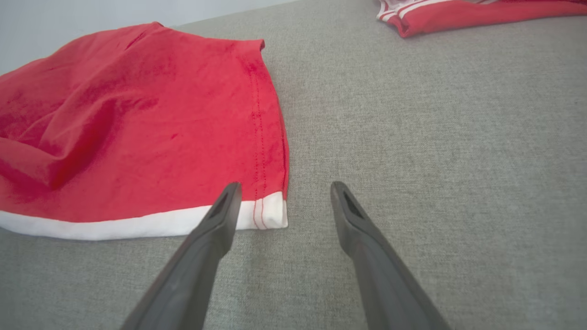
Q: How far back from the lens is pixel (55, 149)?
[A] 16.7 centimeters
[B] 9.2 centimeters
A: [A]
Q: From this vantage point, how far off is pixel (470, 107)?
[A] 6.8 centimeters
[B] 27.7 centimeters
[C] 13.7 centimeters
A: [C]
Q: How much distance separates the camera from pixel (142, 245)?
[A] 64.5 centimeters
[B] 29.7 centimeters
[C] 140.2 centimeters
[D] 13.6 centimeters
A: [D]
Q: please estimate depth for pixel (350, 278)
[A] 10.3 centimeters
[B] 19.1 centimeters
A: [A]
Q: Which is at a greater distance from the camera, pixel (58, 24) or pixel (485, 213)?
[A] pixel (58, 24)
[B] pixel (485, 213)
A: [A]
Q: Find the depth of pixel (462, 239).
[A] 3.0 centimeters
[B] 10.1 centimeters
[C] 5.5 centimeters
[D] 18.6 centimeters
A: [B]
